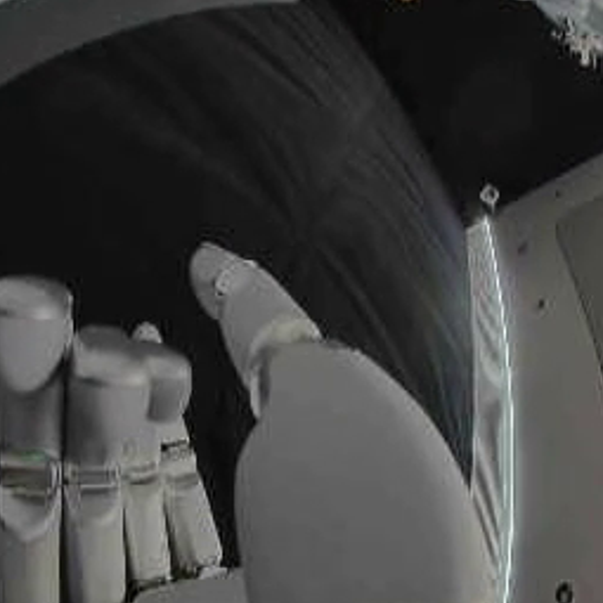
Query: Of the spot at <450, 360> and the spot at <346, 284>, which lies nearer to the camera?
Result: spot at <346, 284>
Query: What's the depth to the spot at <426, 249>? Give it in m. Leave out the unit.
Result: 1.81
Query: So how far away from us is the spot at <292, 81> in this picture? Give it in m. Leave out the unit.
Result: 1.28
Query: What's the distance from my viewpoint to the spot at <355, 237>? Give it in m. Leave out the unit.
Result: 1.27
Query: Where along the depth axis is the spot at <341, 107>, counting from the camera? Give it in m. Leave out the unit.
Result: 1.53
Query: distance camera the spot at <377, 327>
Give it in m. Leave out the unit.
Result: 1.22
